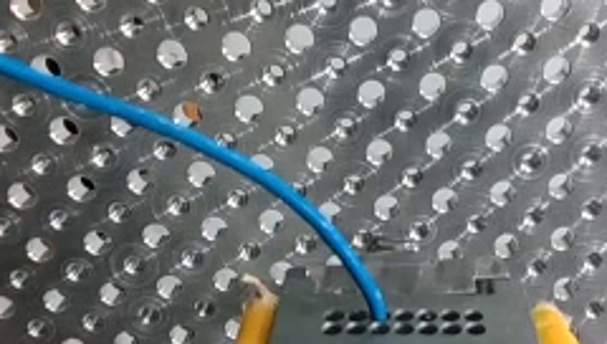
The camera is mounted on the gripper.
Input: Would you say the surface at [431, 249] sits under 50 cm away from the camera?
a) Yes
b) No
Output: a
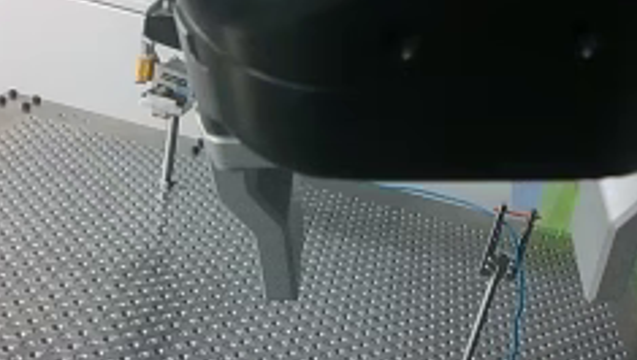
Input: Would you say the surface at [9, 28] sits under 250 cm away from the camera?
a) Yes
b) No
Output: a
